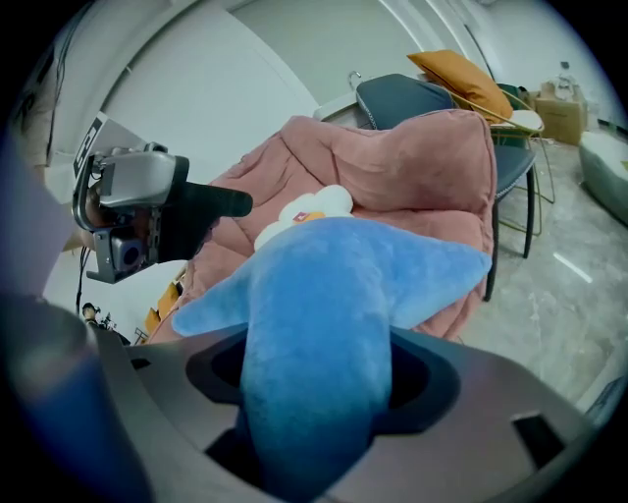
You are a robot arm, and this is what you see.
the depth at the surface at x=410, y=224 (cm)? Looks like 24.9 centimetres.
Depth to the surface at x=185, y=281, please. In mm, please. Roughly 282 millimetres.
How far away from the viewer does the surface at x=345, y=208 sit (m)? About 0.401 metres.
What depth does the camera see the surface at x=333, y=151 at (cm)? Looks like 41.9 centimetres.
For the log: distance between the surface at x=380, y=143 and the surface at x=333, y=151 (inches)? Around 7.7 inches.
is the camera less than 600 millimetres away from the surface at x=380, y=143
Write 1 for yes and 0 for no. 1
